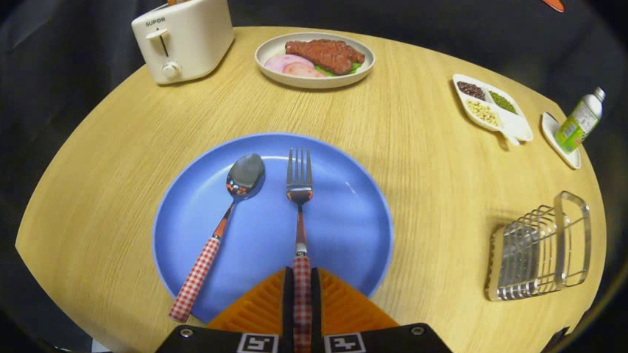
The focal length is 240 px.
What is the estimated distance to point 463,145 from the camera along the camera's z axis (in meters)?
0.285

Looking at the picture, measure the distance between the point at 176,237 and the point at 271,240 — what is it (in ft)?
0.294

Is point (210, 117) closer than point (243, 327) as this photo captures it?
No

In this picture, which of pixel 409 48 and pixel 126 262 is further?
pixel 409 48

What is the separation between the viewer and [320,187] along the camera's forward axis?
23.2 cm

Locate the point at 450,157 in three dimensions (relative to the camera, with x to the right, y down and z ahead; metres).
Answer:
(0.173, -0.028, 0.272)

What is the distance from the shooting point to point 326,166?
24.2cm

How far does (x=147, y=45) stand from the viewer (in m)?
0.256

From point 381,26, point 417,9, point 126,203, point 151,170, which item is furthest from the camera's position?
point 381,26

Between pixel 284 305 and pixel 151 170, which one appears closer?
pixel 284 305

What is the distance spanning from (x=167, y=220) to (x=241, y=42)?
0.490 meters

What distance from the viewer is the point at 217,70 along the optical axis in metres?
0.380

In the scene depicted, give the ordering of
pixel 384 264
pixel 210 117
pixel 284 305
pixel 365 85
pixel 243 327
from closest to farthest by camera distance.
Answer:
pixel 243 327 → pixel 284 305 → pixel 384 264 → pixel 210 117 → pixel 365 85

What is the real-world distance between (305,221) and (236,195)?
0.232 feet

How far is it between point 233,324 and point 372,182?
17.0 centimetres

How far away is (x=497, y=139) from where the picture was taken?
29.7cm

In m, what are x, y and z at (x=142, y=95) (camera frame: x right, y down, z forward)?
(-0.317, -0.174, 0.341)

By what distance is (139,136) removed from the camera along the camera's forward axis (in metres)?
0.282

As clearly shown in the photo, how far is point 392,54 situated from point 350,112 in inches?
10.88

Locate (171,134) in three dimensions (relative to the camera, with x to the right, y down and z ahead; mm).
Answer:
(-193, -66, 284)

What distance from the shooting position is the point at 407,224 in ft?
0.721

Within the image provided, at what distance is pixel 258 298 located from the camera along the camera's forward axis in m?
0.103

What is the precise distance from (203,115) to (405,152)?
0.274m
